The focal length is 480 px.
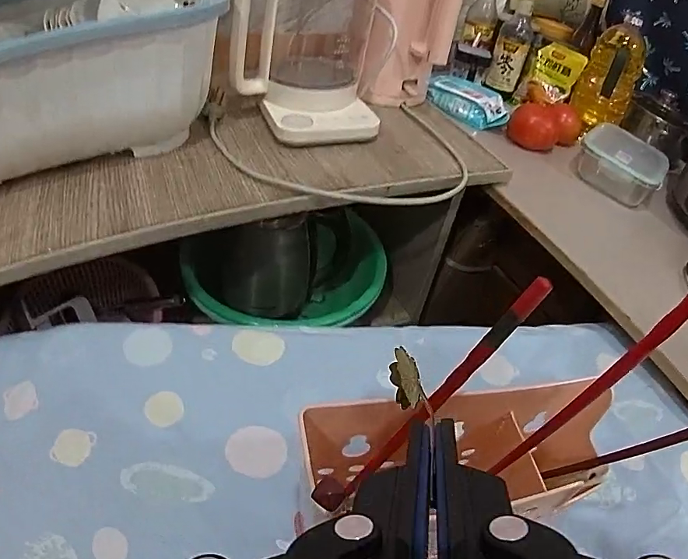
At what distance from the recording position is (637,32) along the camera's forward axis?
0.667 metres

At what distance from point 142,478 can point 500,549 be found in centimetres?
33.0

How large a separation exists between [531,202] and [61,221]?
584mm

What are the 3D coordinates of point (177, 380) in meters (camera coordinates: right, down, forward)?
(-0.146, 0.084, 0.393)

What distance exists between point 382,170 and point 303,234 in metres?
0.193

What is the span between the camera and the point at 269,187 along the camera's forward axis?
0.510m

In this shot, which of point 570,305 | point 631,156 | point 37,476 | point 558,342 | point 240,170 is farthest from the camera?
point 631,156

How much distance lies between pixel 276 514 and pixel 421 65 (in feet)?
2.089

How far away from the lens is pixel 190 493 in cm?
32.0

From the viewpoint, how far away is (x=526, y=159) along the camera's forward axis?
72.1 centimetres

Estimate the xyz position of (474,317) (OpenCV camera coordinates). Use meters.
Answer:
(0.264, 0.076, 0.948)

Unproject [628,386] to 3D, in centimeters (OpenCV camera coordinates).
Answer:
(30.7, 11.6, 44.6)

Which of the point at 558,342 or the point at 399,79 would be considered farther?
the point at 399,79

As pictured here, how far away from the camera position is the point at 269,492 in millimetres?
330

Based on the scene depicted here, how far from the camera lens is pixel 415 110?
71.7 centimetres

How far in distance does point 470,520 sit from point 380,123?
1.898 feet

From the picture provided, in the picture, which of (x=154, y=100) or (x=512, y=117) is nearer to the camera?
(x=154, y=100)

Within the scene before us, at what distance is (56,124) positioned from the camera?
1.384 feet

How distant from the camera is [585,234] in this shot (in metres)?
0.587

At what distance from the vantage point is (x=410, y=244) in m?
0.812

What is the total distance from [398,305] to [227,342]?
51.0 centimetres

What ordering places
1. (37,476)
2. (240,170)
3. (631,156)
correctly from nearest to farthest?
(37,476)
(240,170)
(631,156)
